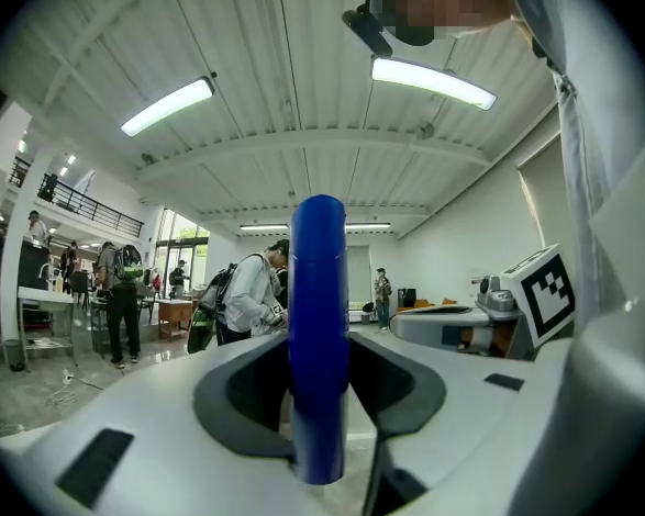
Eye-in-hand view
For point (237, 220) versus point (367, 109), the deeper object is point (237, 220).
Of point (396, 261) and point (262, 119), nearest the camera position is point (262, 119).
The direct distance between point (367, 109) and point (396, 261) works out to 4.45 metres.
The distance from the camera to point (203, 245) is 4.85 metres.
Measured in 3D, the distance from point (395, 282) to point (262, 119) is 5.15 metres.
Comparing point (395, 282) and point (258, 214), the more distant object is point (395, 282).
